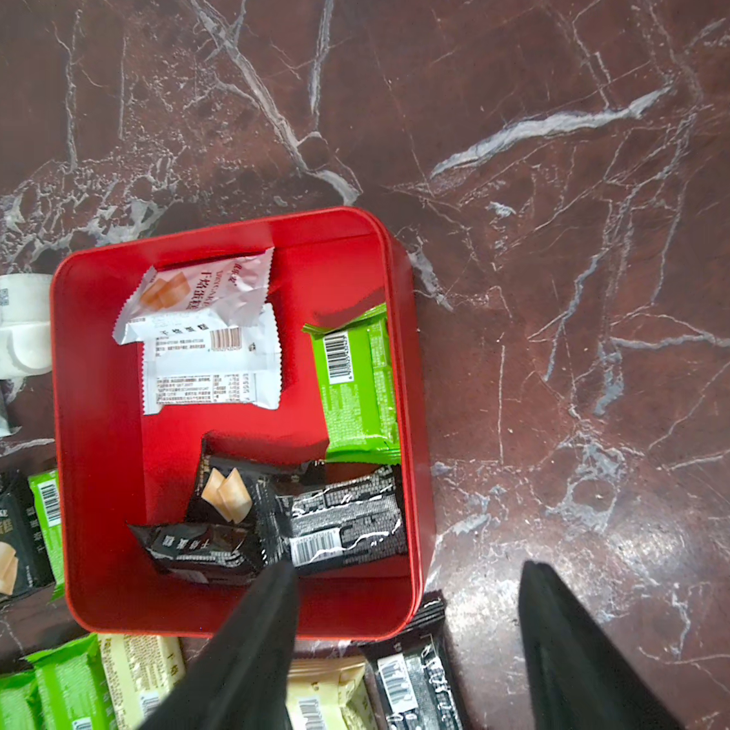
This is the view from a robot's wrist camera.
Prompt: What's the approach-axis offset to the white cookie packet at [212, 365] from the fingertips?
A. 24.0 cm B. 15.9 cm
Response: B

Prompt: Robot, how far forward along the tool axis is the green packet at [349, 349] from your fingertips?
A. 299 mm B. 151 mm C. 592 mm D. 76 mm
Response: B

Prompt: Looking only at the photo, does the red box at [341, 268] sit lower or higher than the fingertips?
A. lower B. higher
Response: B

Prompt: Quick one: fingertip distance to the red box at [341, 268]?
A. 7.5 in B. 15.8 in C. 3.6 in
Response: A

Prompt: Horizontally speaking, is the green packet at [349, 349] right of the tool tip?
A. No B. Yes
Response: A

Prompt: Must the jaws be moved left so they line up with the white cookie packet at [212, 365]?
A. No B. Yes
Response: B

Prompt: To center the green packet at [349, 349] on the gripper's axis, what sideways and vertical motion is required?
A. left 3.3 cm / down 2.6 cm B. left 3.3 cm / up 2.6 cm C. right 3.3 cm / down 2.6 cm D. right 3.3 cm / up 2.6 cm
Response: A

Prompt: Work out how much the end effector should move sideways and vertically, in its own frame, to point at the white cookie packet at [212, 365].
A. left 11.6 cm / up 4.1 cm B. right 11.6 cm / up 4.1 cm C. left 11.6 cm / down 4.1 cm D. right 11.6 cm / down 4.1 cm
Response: C

